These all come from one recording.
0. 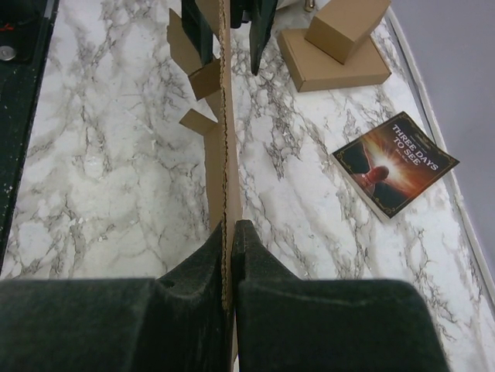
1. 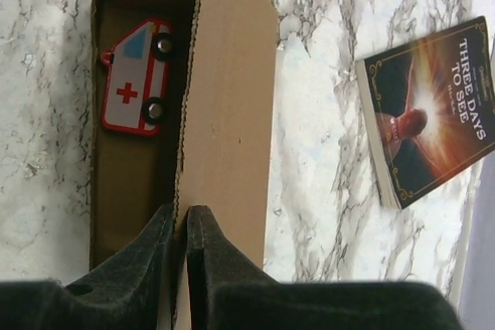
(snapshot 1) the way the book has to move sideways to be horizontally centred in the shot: left.
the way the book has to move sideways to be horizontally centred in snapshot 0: left.
